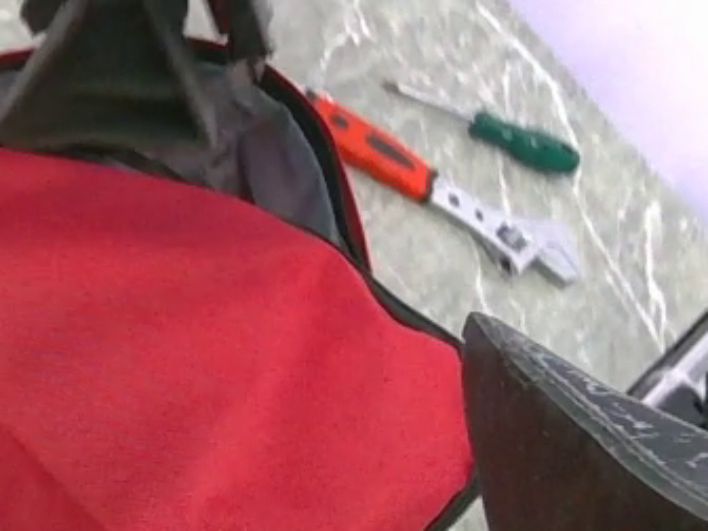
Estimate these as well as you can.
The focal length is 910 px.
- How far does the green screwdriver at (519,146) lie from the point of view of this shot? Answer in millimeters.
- 694 millimetres
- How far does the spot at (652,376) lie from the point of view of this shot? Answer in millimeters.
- 662 millimetres
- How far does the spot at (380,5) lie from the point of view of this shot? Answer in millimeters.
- 721 millimetres
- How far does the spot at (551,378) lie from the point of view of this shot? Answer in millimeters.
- 114 millimetres
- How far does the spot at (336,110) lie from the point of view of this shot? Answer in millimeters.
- 612 millimetres
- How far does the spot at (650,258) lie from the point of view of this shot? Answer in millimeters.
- 730 millimetres
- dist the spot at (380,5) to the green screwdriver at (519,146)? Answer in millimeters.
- 158 millimetres
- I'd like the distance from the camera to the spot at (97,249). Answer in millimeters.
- 356 millimetres
